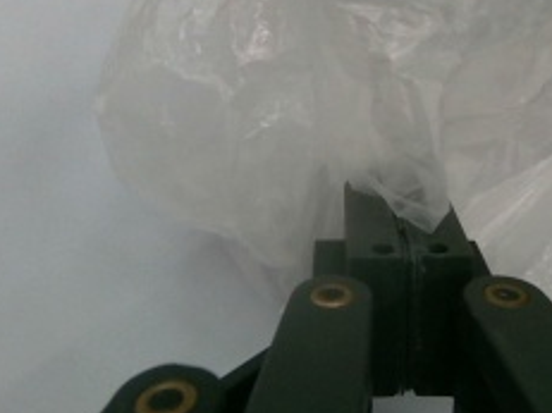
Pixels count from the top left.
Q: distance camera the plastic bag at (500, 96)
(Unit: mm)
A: Somewhere near 135 mm.
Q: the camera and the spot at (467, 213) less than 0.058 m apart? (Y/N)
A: N
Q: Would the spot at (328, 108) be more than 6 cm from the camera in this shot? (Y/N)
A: Y
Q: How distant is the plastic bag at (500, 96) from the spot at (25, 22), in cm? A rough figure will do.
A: Looks like 13 cm.
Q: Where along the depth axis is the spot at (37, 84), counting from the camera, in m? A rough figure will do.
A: It's 0.14 m away.
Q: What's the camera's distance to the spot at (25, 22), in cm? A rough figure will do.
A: I'd estimate 15 cm.
